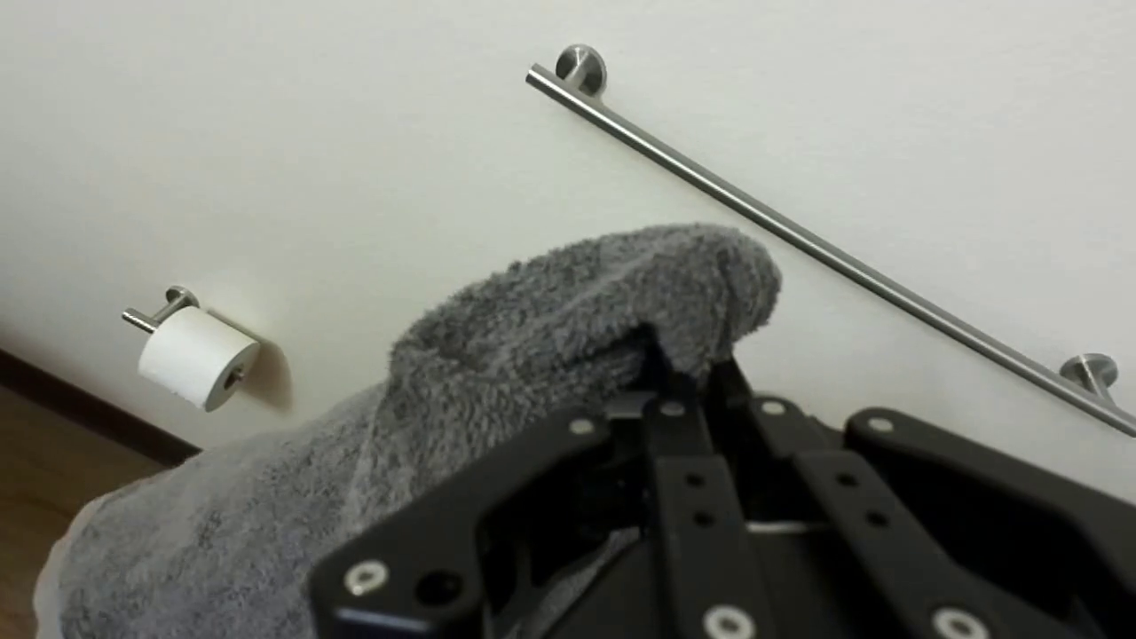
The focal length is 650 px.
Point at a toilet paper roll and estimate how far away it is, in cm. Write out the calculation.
Location: (191, 359)
Opposite edges: (177, 394), (218, 321)
Apparent size = √((218 − 177)² + (394 − 321)²) = 84 px
Actual size ≈ 11.5 cm
Depth = focal length × actual size / apparent size = 650 × 11.5 / 84 = 89.0 cm
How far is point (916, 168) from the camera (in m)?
0.595
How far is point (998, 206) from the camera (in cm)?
59.5
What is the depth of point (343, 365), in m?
0.984
